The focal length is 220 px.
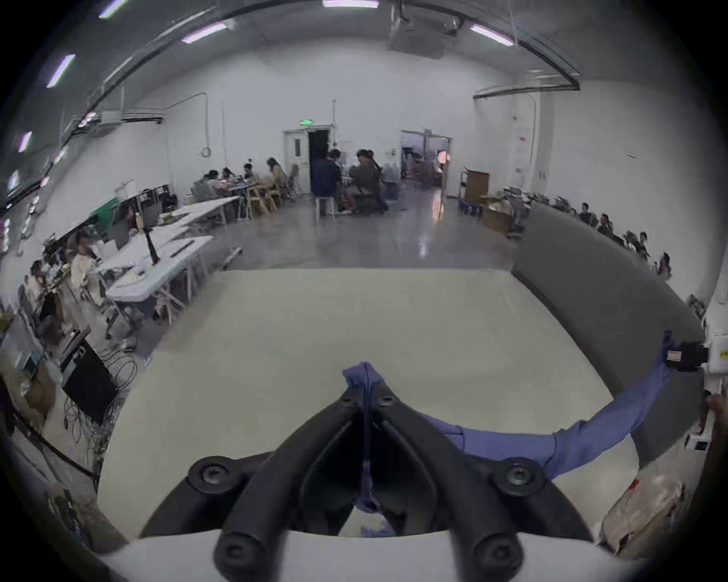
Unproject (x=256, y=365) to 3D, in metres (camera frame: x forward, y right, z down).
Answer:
(0.652, -0.366, 0.253)

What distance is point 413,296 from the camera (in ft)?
3.316

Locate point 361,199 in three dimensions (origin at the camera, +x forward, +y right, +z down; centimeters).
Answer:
(390.8, -5.9, -178.1)

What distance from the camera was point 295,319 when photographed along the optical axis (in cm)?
85.6

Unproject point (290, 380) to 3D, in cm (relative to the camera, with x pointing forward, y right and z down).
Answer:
(62.2, -23.3, 28.0)

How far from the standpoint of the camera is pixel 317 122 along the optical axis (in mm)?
4870

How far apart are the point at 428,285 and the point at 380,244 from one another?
184.7 centimetres

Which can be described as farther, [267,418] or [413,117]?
[413,117]

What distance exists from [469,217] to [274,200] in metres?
4.641

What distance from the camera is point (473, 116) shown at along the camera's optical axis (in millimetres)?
4800

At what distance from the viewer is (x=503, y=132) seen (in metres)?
5.000

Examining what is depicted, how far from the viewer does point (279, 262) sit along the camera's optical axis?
7.636 feet

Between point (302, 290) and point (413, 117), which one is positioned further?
point (413, 117)

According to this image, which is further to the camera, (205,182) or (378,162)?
(378,162)

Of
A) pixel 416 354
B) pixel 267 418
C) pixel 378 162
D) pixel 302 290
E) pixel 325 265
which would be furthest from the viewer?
pixel 378 162

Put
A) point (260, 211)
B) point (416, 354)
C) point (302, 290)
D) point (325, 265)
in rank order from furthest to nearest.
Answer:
point (260, 211) → point (325, 265) → point (302, 290) → point (416, 354)

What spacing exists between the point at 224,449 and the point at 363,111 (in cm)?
713.4

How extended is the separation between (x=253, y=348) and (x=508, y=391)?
0.914 metres

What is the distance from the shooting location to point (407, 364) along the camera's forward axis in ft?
2.259

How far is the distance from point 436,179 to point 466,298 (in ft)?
21.463

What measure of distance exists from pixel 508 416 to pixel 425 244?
2667 mm

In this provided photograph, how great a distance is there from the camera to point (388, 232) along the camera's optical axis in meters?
3.257

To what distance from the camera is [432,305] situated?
95.2cm
